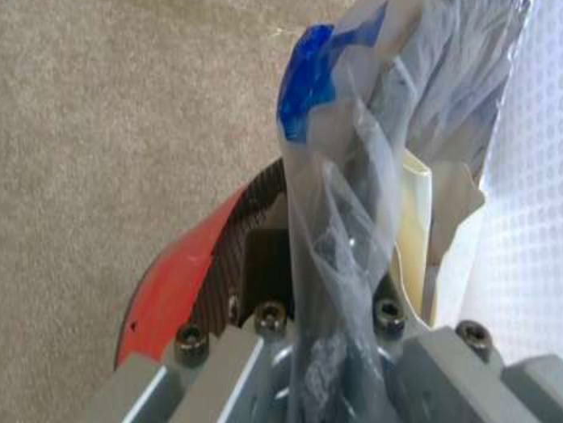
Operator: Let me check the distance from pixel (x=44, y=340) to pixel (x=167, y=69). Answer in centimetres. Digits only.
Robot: 28.4
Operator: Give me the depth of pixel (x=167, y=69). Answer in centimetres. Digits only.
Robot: 51.1
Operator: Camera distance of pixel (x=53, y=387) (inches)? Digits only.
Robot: 14.3
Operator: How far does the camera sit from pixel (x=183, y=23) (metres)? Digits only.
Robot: 0.541
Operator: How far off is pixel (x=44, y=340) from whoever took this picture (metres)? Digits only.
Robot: 0.369
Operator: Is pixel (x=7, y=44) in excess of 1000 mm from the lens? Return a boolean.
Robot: false
